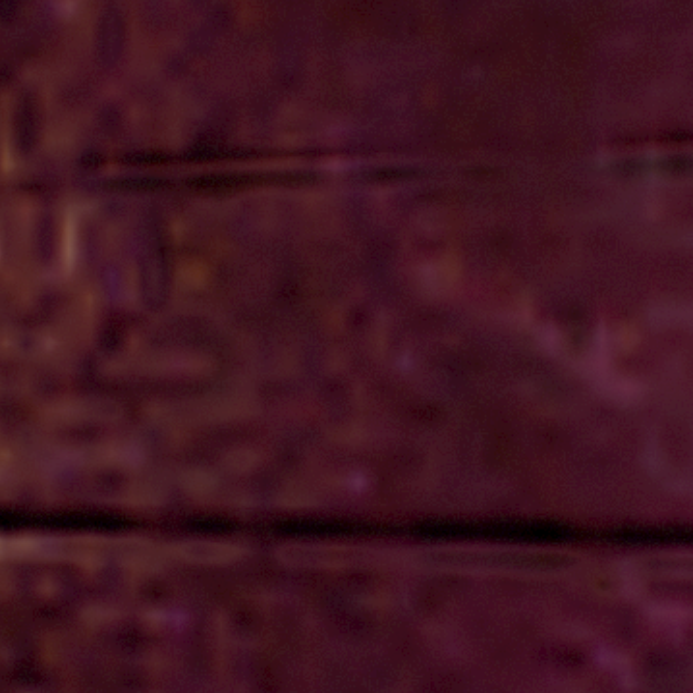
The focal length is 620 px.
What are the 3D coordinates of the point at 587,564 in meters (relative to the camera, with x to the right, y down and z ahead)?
(0.24, 0.22, 0.57)

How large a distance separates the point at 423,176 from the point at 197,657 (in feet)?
1.81

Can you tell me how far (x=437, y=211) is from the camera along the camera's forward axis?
0.63 m

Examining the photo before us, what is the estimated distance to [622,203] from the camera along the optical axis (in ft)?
1.94

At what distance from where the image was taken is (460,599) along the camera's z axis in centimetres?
60

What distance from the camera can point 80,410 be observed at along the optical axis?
0.69m

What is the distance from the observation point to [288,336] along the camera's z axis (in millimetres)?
650

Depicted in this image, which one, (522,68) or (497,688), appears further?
(522,68)

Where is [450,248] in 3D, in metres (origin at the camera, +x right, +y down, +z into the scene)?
(0.11, -0.10, 0.62)

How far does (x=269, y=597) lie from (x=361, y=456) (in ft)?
0.58

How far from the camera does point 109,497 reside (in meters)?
0.68

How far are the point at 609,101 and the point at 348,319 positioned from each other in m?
0.33

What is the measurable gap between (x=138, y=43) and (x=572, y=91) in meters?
0.46

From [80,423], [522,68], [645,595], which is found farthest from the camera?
[80,423]

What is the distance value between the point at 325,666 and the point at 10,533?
1.22 feet

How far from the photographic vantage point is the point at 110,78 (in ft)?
2.32

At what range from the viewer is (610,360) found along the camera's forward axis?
584 mm

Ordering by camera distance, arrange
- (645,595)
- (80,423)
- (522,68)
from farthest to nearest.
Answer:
(80,423) > (522,68) > (645,595)

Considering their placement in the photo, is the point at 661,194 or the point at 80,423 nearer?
the point at 661,194

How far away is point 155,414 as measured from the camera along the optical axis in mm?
672

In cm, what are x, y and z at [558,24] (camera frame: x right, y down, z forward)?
(21, -32, 62)

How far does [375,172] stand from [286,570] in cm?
42
